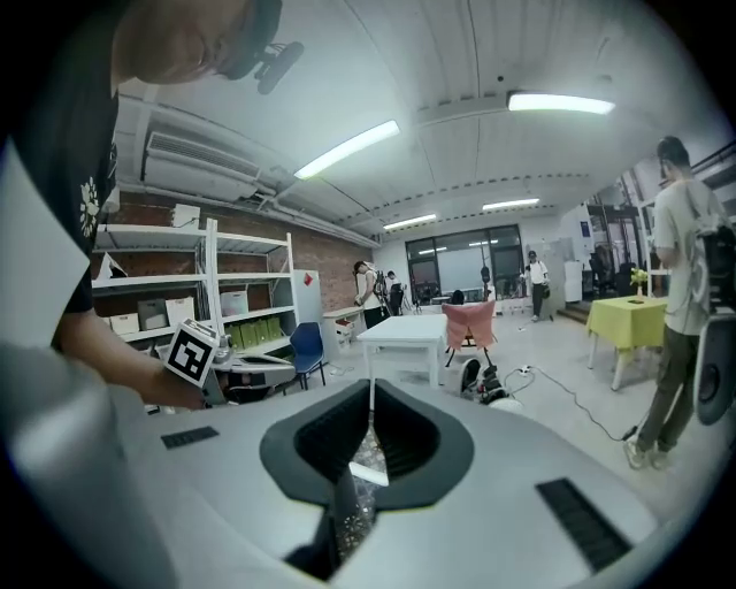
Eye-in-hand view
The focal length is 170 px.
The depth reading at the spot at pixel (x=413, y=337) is 1.10 m.
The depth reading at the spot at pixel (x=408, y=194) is 3.07 m.
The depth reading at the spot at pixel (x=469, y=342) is 2.01 m.
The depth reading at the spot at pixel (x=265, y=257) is 2.39 m.
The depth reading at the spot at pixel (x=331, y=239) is 3.93 m.
